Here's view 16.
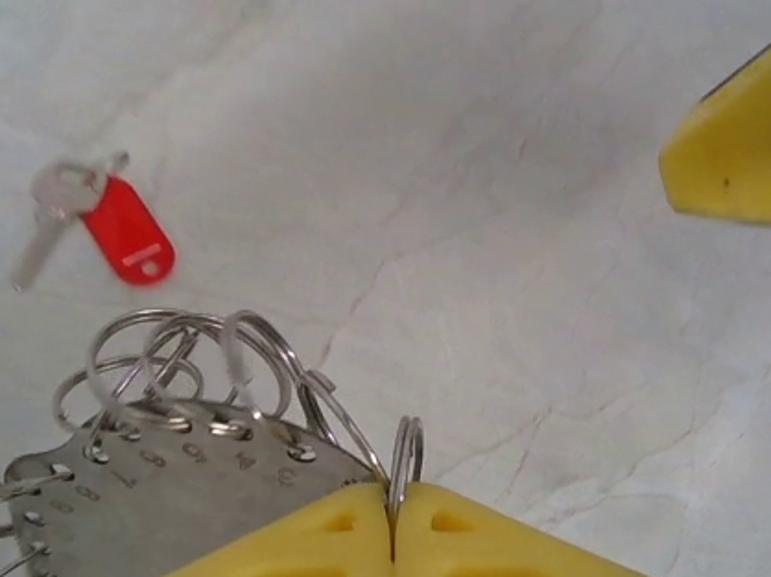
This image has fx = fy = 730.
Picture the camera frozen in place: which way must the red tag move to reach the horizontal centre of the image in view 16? right
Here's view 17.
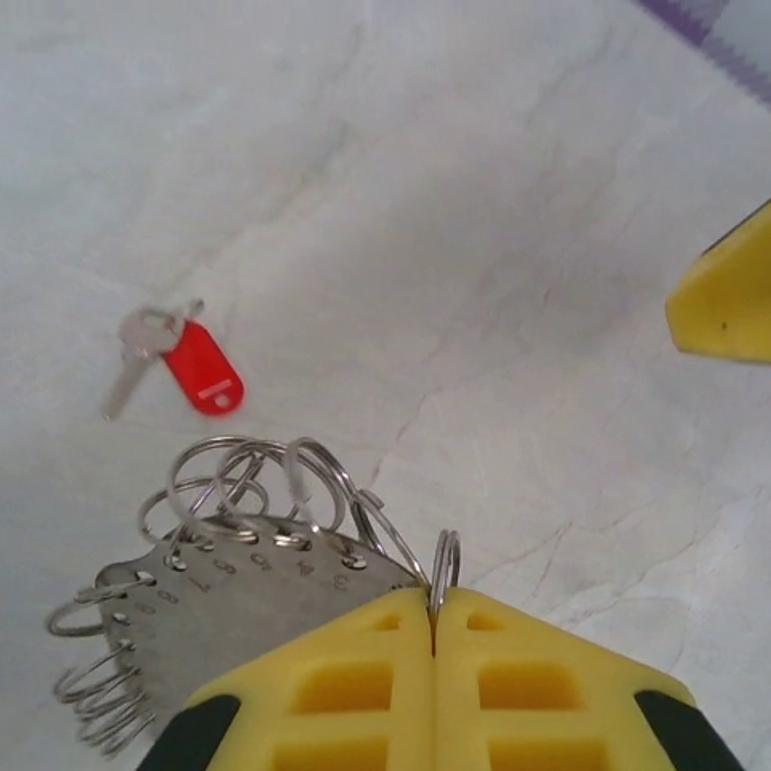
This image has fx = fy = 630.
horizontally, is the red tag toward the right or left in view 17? left
